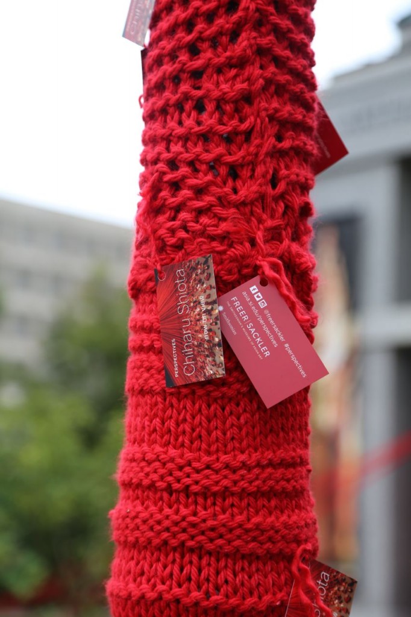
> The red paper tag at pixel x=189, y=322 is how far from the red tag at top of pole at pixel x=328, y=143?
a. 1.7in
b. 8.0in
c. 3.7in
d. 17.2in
b. 8.0in
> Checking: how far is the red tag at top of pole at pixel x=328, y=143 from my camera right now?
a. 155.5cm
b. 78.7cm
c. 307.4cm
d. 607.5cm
b. 78.7cm
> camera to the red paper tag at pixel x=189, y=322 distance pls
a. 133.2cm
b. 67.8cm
b. 67.8cm
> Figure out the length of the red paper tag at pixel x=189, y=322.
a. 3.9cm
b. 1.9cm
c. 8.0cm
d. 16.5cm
c. 8.0cm
